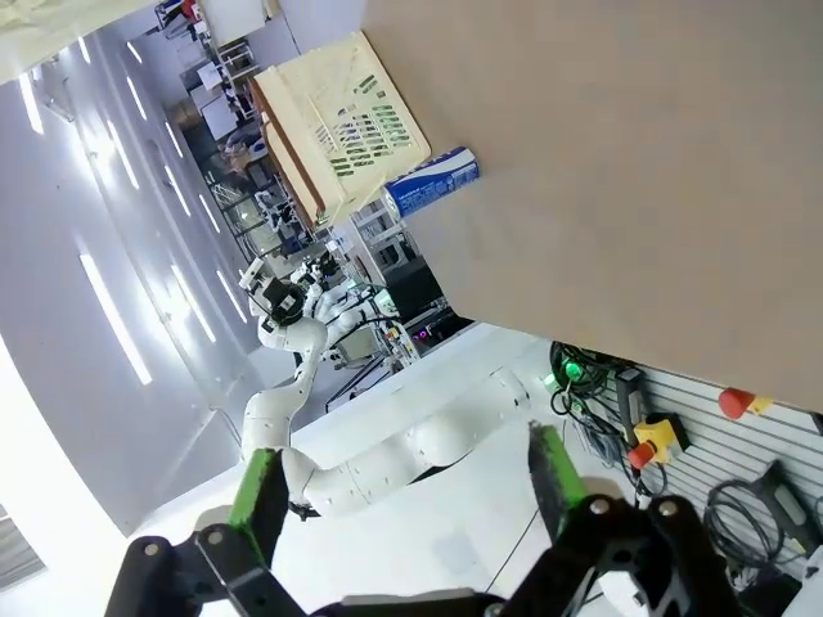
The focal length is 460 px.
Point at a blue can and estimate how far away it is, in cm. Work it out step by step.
Location: (455, 167)
Edges: (423, 165), (440, 197)
Apparent span = √((440 - 423)² + (197 - 165)²) = 36 px
Physical span ≈ 4.8 cm
Distance from the camera = focal length × physical span / apparent span = 460 × 4.8 / 36 = 61.3 cm
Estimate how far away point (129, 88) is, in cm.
498.4
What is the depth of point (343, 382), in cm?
654.2
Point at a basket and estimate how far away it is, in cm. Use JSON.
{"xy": [350, 135], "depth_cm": 68.1}
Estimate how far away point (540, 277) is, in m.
0.62
